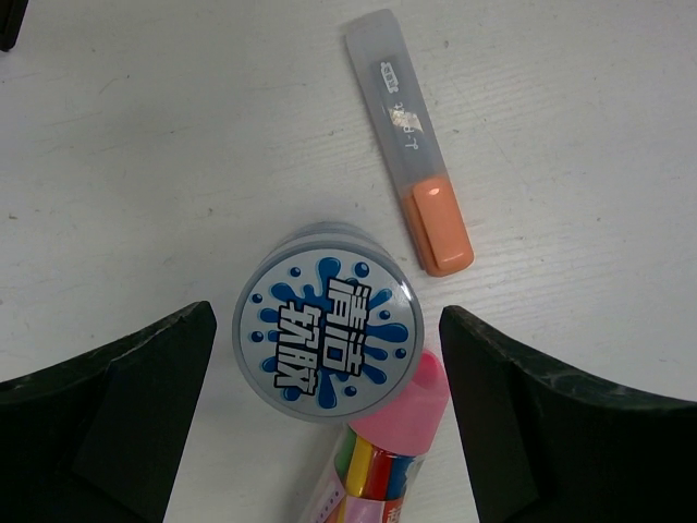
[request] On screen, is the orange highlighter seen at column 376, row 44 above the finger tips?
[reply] Yes.
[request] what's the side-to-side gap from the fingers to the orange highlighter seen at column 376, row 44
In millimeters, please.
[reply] 20 millimeters to the right.
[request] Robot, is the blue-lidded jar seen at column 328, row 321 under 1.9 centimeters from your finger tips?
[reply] Yes.
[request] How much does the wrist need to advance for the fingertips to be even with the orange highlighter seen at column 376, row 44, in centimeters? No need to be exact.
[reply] 10 centimeters.
